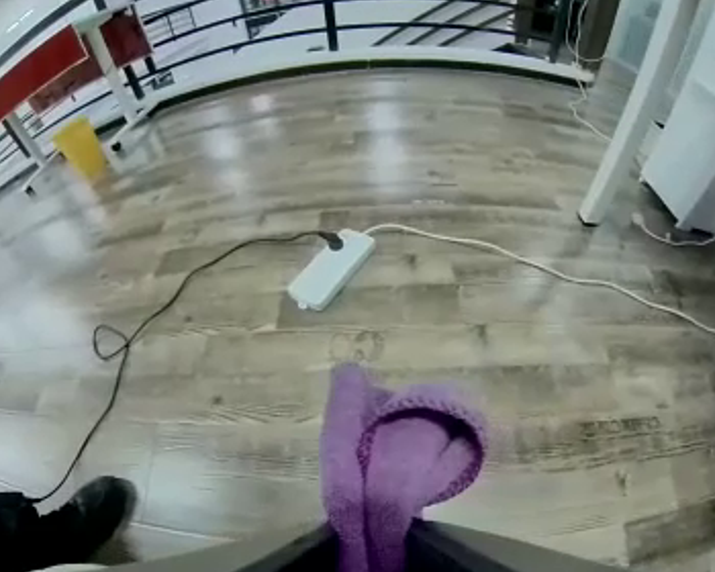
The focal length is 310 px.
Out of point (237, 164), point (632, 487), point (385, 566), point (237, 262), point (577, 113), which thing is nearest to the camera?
point (385, 566)

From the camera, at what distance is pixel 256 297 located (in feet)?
2.270

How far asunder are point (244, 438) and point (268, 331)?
0.221m

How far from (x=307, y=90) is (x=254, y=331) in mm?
1545

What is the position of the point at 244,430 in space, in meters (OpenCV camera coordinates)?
(-0.206, 0.246, 0.492)

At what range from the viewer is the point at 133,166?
136.1cm

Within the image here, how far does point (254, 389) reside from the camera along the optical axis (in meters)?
0.543

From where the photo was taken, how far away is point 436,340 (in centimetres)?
57.1

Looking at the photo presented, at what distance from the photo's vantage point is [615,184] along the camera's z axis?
2.197 ft

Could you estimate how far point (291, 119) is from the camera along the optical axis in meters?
1.376

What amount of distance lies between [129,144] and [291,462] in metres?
2.053

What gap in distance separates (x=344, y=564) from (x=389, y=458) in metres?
0.039

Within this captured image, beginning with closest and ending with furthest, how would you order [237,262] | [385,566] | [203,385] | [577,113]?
[385,566], [203,385], [237,262], [577,113]

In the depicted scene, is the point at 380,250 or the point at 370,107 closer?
the point at 380,250

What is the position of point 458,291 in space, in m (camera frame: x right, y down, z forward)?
(0.213, 0.006, 0.645)

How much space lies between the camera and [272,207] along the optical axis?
3.008 ft

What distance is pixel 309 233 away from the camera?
0.815 metres

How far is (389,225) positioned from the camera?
2.640 ft

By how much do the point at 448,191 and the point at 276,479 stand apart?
0.844 m

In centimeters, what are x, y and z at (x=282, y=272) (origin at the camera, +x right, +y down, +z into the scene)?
(-17.4, -3.4, 73.3)

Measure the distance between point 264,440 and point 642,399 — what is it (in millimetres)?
729

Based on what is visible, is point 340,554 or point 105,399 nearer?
point 340,554

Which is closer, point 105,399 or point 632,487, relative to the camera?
point 632,487
